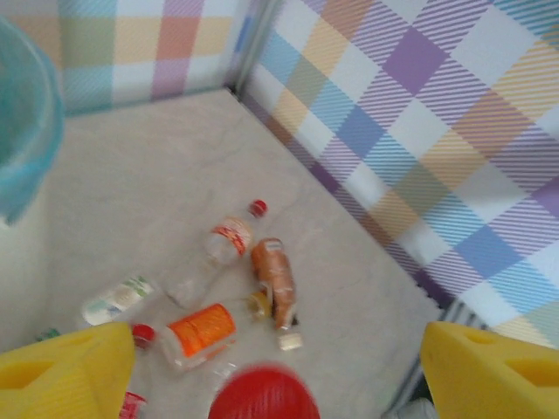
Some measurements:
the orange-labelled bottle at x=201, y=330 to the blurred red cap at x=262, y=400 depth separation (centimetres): 32.6
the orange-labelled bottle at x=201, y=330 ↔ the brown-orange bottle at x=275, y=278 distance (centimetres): 14.1
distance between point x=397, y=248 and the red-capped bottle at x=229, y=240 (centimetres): 45.1
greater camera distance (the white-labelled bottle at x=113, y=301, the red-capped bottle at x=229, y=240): red-capped bottle
